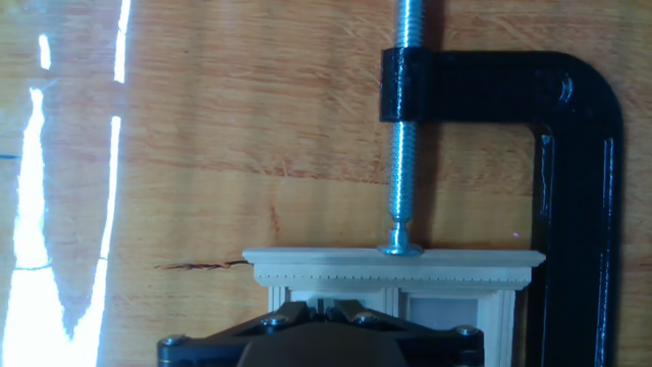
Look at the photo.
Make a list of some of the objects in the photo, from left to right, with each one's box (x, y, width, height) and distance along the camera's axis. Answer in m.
white miniature cabinet: [243, 248, 302, 119]; 0.256 m
black c-clamp: [380, 47, 243, 320]; 0.251 m

